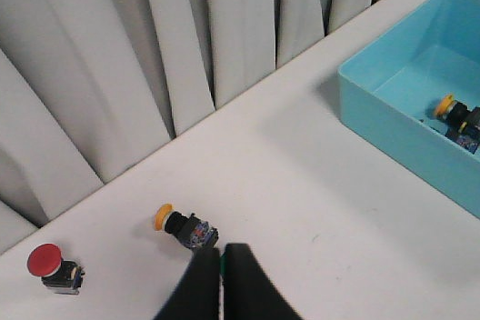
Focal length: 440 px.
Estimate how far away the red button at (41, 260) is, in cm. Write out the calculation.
Physical size ~ 3.7 cm
Edges: (27, 260), (61, 260)
Size in the image = 61 - 27 = 34 px
Depth = focal length * physical size / size in the image = 440 * 3.7 / 34 = 47.9 cm
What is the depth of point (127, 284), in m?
0.545
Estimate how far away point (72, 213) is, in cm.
61.3
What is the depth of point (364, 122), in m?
0.592
